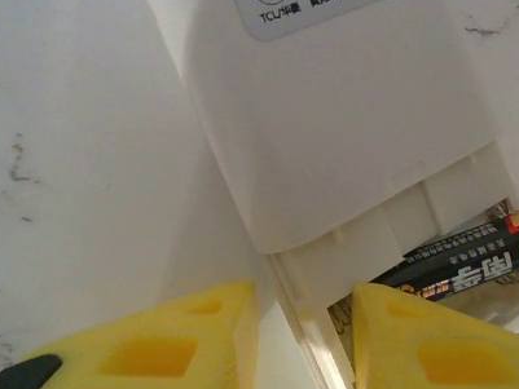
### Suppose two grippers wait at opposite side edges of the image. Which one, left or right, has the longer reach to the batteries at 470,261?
left

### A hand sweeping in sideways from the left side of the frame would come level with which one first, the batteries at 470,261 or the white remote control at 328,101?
the white remote control

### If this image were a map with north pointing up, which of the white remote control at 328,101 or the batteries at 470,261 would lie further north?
the white remote control

